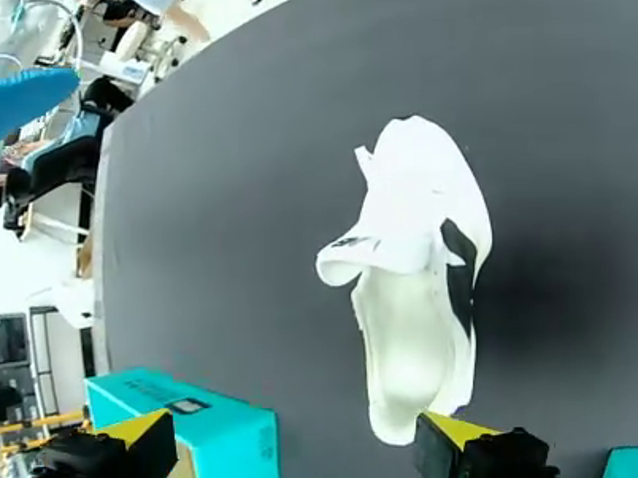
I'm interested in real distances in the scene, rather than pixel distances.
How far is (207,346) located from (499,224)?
440 millimetres

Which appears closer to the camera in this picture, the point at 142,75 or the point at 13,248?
the point at 13,248

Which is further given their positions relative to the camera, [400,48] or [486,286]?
[400,48]

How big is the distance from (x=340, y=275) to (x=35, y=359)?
2.641 meters

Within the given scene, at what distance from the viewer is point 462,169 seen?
0.279m

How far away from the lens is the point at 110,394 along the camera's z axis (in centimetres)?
41.4

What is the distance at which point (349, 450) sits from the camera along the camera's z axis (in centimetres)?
34.2

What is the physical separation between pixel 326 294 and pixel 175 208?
0.340 m

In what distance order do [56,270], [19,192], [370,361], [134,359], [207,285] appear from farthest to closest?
[56,270], [19,192], [134,359], [207,285], [370,361]

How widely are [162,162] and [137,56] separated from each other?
2114 mm

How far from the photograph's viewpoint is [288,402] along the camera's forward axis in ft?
1.298

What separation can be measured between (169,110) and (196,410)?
578 mm

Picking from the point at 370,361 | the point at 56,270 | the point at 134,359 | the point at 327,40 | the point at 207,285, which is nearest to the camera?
the point at 370,361

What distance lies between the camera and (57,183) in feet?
5.086

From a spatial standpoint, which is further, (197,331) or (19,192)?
(19,192)

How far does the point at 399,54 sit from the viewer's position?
0.364 meters

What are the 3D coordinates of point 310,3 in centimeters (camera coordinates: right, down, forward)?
(-0.6, -38.8, 45.1)

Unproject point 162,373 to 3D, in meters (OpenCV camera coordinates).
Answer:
(-0.298, 0.250, 0.551)

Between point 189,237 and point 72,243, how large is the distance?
2.759 metres

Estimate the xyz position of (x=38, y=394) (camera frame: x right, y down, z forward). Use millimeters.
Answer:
(-2056, 1054, 1611)

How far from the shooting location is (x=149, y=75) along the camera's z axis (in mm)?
2398

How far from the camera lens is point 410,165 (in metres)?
0.279

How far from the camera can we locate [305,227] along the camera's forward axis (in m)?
0.407
